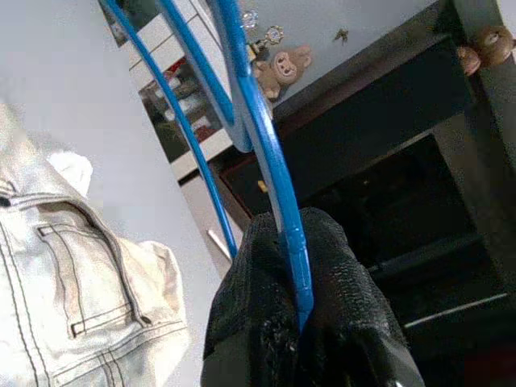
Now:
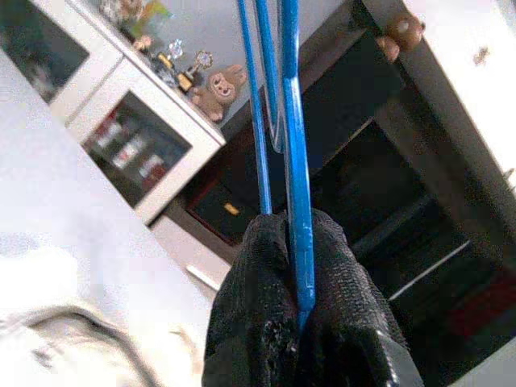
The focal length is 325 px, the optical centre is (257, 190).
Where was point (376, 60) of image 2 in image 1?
[450, 69]
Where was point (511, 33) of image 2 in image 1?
out of view
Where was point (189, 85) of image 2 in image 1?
[254, 57]
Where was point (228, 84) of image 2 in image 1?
[291, 64]
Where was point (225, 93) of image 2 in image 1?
[286, 72]
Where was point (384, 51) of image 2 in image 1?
[461, 62]
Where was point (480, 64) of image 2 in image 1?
out of view
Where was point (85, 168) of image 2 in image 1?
[133, 106]
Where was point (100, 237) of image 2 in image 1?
[126, 165]
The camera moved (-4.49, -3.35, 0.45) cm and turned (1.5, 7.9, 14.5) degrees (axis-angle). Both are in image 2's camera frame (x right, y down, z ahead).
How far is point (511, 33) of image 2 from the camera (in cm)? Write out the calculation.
Match in image 1: out of view, so can't triangulate
Depth by eye ≈ 113.0 cm
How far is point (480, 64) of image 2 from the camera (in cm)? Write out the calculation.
Match in image 1: out of view, so can't triangulate
Depth by eye ≈ 115.2 cm
